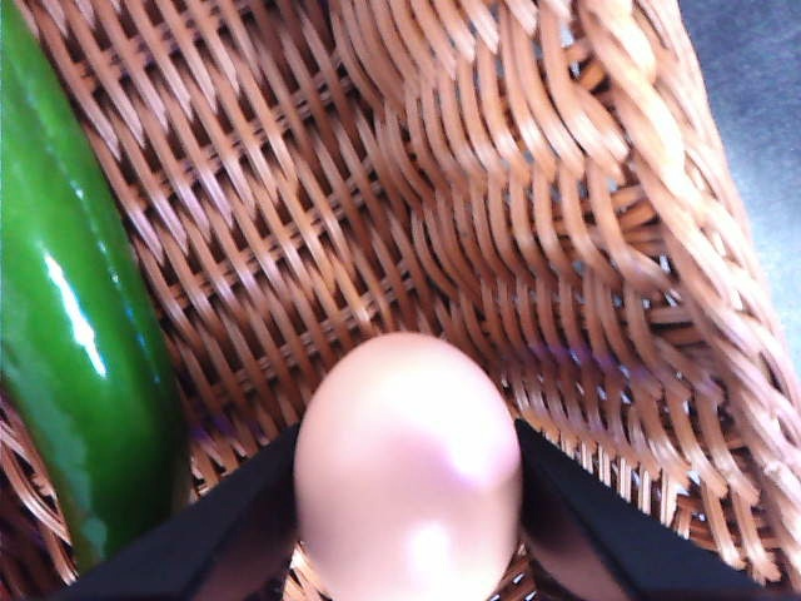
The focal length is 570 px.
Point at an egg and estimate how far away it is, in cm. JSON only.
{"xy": [407, 456], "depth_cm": 8.6}
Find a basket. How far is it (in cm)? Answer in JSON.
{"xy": [496, 178], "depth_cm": 10.2}
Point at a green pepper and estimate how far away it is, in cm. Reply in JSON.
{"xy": [88, 372], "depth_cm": 9.2}
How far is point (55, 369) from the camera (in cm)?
9.1
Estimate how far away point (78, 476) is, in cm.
9.6
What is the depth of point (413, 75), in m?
0.11
